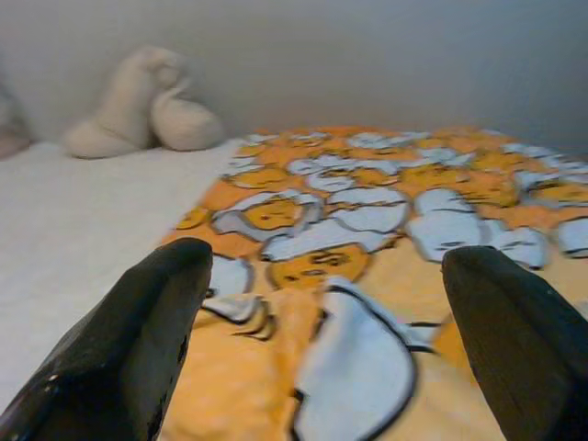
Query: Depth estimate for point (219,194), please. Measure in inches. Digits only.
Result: 29.9
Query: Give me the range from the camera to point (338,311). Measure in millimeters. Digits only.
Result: 286
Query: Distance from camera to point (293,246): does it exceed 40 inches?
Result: No
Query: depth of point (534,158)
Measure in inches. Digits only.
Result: 34.4
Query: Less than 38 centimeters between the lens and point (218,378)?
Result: Yes
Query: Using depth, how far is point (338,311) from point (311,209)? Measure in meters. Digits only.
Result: 0.387
